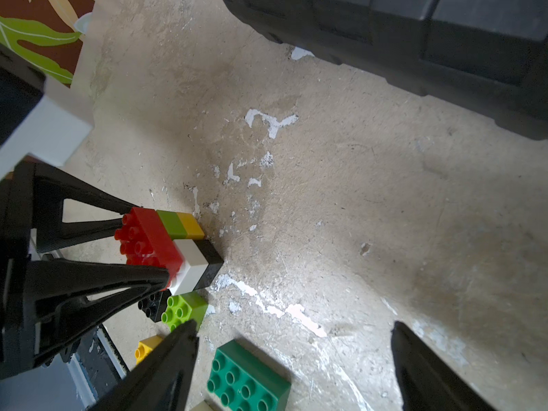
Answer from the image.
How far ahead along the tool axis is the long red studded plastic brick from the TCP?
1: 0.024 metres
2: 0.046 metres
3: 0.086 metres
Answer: 3
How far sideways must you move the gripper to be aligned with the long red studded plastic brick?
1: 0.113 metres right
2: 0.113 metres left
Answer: 2
